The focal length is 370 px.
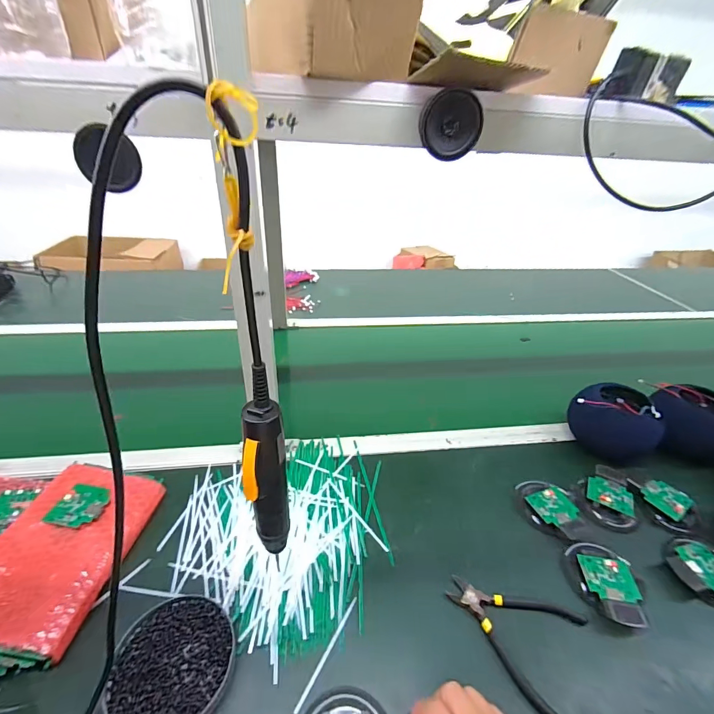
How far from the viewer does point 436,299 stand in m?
1.175

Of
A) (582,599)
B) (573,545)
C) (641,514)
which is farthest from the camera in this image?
(641,514)

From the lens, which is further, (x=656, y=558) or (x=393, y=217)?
(x=393, y=217)

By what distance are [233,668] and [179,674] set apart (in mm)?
49

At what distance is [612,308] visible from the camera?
3.965 ft

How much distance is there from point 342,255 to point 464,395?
1929 millimetres

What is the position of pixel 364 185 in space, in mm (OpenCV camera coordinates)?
(50, -1200, 2602)

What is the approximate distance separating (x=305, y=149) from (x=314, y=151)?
0.058 meters

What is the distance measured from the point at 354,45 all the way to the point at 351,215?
242.3 cm

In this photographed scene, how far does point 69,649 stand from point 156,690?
11.2 cm

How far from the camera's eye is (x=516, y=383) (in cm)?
101.1

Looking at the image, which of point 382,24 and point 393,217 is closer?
point 382,24

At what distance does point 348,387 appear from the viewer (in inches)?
43.62

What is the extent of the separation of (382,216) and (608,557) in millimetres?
2562

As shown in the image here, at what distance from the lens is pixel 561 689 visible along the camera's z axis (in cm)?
37.0

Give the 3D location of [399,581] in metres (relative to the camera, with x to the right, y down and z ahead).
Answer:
(0.051, 0.273, 0.451)

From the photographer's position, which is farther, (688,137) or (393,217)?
(393,217)

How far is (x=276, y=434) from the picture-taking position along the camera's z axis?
298mm

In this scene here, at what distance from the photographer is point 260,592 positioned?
0.424 m

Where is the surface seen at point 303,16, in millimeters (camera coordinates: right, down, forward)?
(-48, -306, 333)

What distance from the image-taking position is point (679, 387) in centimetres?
65.9

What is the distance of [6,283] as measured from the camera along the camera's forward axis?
1.025m

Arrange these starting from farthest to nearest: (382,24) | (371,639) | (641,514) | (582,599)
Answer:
(641,514), (582,599), (371,639), (382,24)
